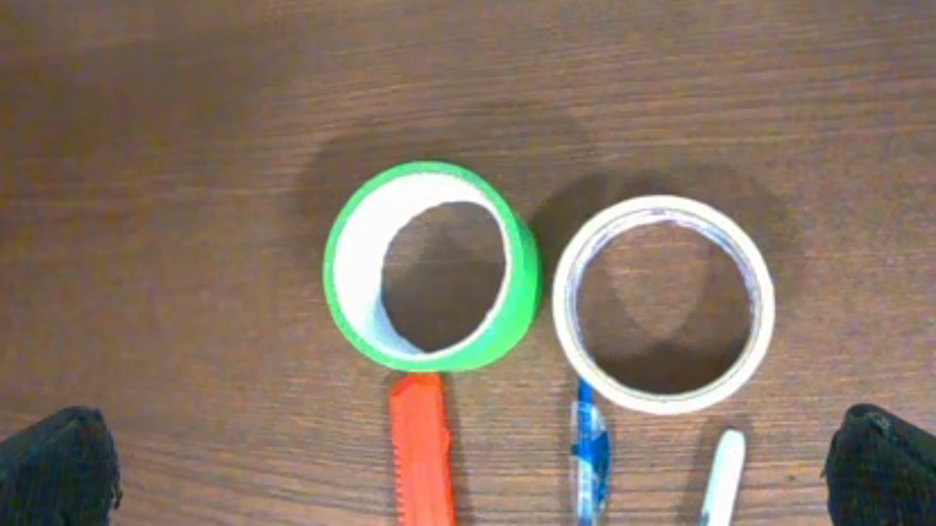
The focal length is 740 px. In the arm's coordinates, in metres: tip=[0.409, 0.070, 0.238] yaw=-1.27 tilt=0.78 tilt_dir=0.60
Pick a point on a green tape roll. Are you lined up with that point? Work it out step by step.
Green tape roll: pixel (420, 184)
Going straight down, the gripper lands at: (631, 412)
Error right in the picture ~ -0.088 m
Error up in the picture ~ 0.100 m
Picture right, in the arm's axes = (cos(yaw), sin(yaw)) = (cos(-1.27), sin(-1.27)) = (0.296, -0.955)
Picture up, in the arm's axes = (-sin(yaw), cos(yaw)) = (0.955, 0.296)
Move = error right * picture right + error up * picture up = -0.088 * (0.296, -0.955) + 0.100 * (0.955, 0.296) = (0.069, 0.114) m
Goal = tip + move = (0.409, 0.070) + (0.069, 0.114) = (0.478, 0.184) m
Distance to move = sqrt(0.069**2 + 0.114**2) = 0.133 m
Lined up (within 0.02 m)? 0.133 >= 0.02, so no
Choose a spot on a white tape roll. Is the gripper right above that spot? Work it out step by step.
White tape roll: pixel (647, 211)
Going straight down, the gripper lands at: (631, 412)
Error right in the picture ~ 0.012 m
Error up in the picture ~ 0.085 m
Picture right, in the arm's axes = (cos(yaw), sin(yaw)) = (cos(-1.27), sin(-1.27)) = (0.296, -0.955)
Picture up, in the arm's axes = (-sin(yaw), cos(yaw)) = (0.955, 0.296)
Move = error right * picture right + error up * picture up = 0.012 * (0.296, -0.955) + 0.085 * (0.955, 0.296) = (0.085, 0.014) m
Goal = tip + move = (0.409, 0.070) + (0.085, 0.014) = (0.494, 0.084) m
Distance to move = sqrt(0.085**2 + 0.014**2) = 0.086 m
Lined up (within 0.02 m)? 0.086 >= 0.02, so no
